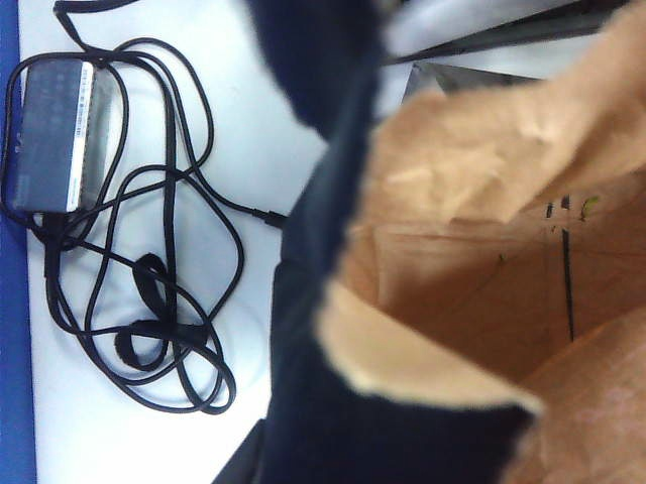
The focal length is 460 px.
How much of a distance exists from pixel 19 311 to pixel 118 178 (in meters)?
0.115

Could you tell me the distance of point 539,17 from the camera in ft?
1.094

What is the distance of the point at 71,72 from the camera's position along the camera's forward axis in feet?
1.060

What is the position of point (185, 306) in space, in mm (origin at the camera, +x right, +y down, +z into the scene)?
(-105, 45, 328)

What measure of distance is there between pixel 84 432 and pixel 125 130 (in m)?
0.218

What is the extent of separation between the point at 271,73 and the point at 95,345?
23.6cm

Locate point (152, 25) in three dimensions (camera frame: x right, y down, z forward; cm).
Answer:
(-13.8, -16.8, 35.5)

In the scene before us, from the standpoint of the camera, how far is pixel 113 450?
1.049 feet

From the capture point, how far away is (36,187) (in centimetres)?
31.4

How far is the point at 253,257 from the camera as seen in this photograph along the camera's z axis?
1.097ft

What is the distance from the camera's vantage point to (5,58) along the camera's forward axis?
0.334 metres

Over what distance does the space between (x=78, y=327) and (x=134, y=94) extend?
0.177 metres

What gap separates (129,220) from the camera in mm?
338

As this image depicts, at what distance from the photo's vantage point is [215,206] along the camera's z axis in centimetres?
33.6

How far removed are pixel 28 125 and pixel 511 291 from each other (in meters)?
0.343

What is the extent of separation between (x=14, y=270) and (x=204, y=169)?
0.149 meters

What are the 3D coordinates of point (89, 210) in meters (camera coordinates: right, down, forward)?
(-0.173, -0.024, 0.328)

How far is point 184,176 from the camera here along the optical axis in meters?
0.338
